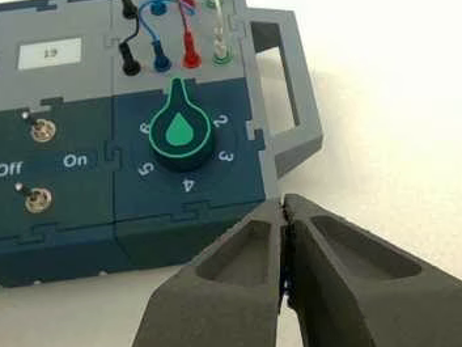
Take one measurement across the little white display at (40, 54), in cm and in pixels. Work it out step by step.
Actual size ~ 4.9 cm
Edge pixels: (19, 58), (81, 49)
Size in the image = sqrt((81 - 19)**2 + (58 - 49)**2) = 63 px
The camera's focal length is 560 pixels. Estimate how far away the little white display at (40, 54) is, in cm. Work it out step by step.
Distance from the camera = focal length * actual size / size in the image = 560 * 4.9 / 63 = 43.6 cm
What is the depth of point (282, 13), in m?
0.447
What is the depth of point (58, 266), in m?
0.384
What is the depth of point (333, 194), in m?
0.448
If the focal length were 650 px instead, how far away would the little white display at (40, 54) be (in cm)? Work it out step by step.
Distance from the camera = focal length * actual size / size in the image = 650 * 4.9 / 63 = 50.6 cm
